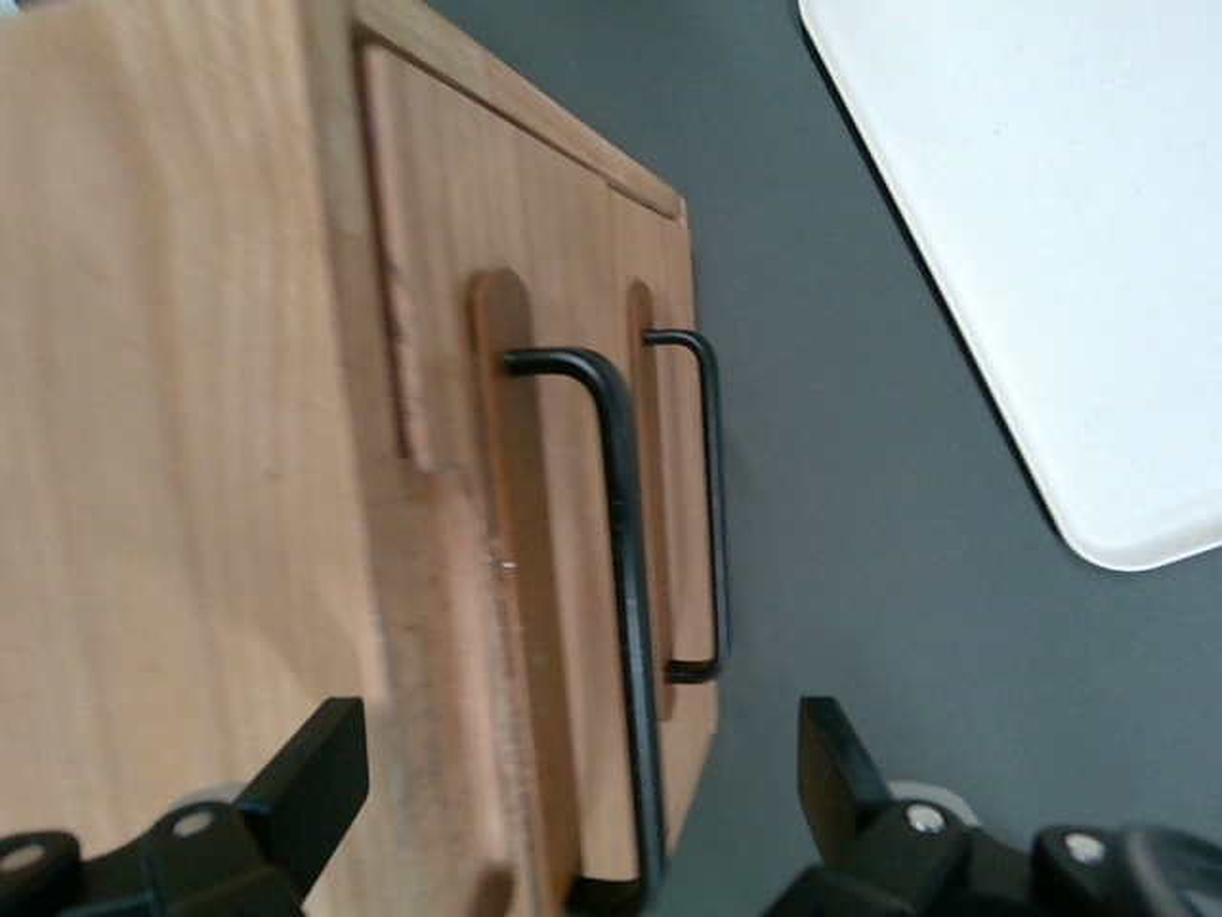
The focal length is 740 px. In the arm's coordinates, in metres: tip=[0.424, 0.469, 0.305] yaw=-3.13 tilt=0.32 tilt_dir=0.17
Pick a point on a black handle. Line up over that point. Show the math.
Black handle: at (596, 889)
Where the gripper would land: (636, 627)
Offset right in the picture ≈ -0.014 m
Offset up in the picture ≈ -0.084 m
Picture right, in the arm's axes = (cos(yaw), sin(yaw)) = (cos(-3.13), sin(-3.13)) = (-1.000, -0.012)
Picture up, in the arm's axes = (-sin(yaw), cos(yaw)) = (0.012, -1.000)
Move = offset right × picture right + offset up × picture up = -0.014 × (-1.000, -0.012) + (-0.084) × (0.012, -1.000) = (0.013, 0.084) m
New position = tip + move = (0.424, 0.469) + (0.013, 0.084) = (0.437, 0.553) m
Length of the move = √(0.013² + 0.084²) = 0.085 m
Lined up before the move (within 0.02 m)? 0.085 ≥ 0.02, so no
